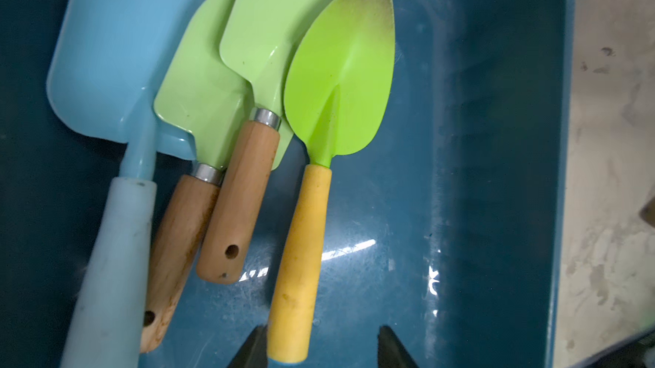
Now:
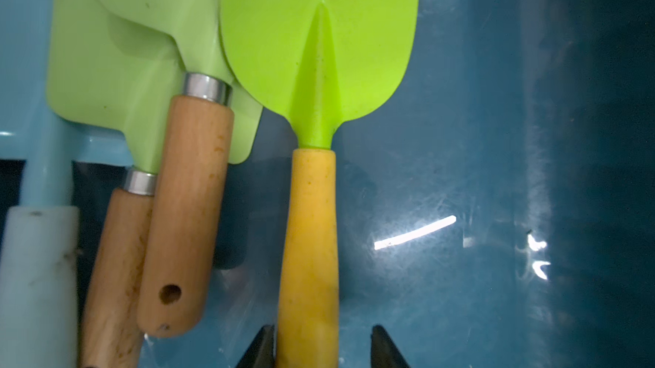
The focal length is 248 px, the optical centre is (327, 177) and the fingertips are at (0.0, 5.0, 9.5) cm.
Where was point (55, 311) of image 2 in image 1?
[143, 260]
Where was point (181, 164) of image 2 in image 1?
[253, 164]
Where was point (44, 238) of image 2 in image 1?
[143, 203]
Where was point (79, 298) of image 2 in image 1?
[150, 256]
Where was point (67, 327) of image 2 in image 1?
[145, 275]
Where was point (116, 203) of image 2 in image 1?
[189, 185]
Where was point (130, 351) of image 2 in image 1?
[174, 304]
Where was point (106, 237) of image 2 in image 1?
[178, 209]
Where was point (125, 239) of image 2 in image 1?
[193, 212]
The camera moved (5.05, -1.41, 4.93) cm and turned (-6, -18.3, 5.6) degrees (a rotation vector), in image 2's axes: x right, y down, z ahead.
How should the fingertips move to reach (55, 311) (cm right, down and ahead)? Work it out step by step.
Same point in image 1: (143, 260)
Lens distortion: small
With the camera's turn undone = (143, 260) rotated by (6, 18.3, -5.6) degrees = (254, 233)
Disparity in x = 254 - 55 = 199 px
Pixels from centre = 254 - 327 = -73 px
Depth = (focal length * move right - pixels from centre * move ahead) / disparity = (248 * 5.05 - (-73) * 4.93) / 199 = (1252.4 - (-359.89)) / 199 = 1612.29 / 199 = 8.1 cm
Right of the camera ≈ -8.9 cm
Down from the camera ≈ 4.1 cm
Offset = (right, down, depth) - fingertips = (-8.9, 4.1, 8.1) - (0.0, 5.0, 9.5) = (-8.9, -0.9, -1.4) cm
Would closing now pinch that exact spot? no
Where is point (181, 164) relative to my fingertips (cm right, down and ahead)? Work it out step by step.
Same point in image 1: (253, 164)
Lens distortion: small
With the camera's turn undone = (253, 164) rotated by (6, 18.3, -5.6) degrees = (332, 142)
Disparity in x = 332 - 181 = 151 px
Pixels from centre = 332 - 327 = 5 px
Depth = (focal length * move right - pixels from centre * move ahead) / disparity = (248 * 5.05 - 5 * 4.93) / 151 = (1252.4 - 24.65) / 151 = 1227.75 / 151 = 8.1 cm
Right of the camera = (x - centre x) * depth / focal length = (181 - 327) * 8.1 / 248 = -4.8 cm
Down from the camera = (y - centre y) * depth / focal length = (164 - 177) * 8.1 / 248 = -0.4 cm
Offset = (right, down, depth) - fingertips = (-4.8, -0.4, 8.1) - (0.0, 5.0, 9.5) = (-4.8, -5.4, -1.4) cm
Would closing now pinch that exact spot? no
